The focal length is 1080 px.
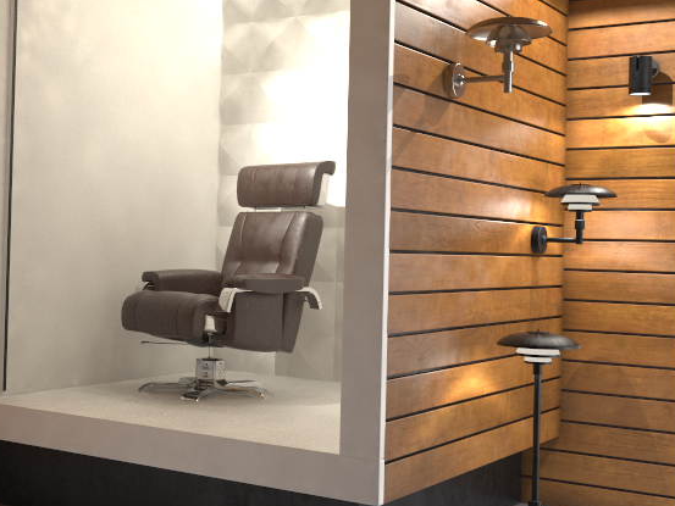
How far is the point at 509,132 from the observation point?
14.2 feet

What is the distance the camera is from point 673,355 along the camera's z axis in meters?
4.69

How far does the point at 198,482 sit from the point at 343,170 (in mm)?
1983

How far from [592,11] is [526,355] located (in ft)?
5.94

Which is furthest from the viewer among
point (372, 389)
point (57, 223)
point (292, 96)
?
point (292, 96)

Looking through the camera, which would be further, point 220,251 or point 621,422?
point 220,251

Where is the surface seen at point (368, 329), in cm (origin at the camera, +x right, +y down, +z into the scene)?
(9, 24, 345)

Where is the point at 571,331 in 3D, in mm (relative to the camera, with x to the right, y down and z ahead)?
(1035, 346, 4936)

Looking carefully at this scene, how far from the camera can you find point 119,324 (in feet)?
16.8

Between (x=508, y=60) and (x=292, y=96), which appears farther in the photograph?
(x=292, y=96)

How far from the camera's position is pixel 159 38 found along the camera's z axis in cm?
533

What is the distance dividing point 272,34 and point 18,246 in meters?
1.87

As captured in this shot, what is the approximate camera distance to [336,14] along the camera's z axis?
546 centimetres

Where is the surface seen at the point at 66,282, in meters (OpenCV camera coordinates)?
(-1.22, 0.13, 4.80)

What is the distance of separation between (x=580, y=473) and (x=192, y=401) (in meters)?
1.74

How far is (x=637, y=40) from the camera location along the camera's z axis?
4773mm

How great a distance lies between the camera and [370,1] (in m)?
3.46

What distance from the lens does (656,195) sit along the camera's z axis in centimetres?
473

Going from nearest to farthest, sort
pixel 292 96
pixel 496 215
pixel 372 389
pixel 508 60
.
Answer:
pixel 372 389, pixel 508 60, pixel 496 215, pixel 292 96

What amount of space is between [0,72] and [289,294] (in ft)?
5.22

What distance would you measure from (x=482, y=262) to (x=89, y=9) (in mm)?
2184

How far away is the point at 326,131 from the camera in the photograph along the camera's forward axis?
5469 mm

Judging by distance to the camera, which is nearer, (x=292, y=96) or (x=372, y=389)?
(x=372, y=389)
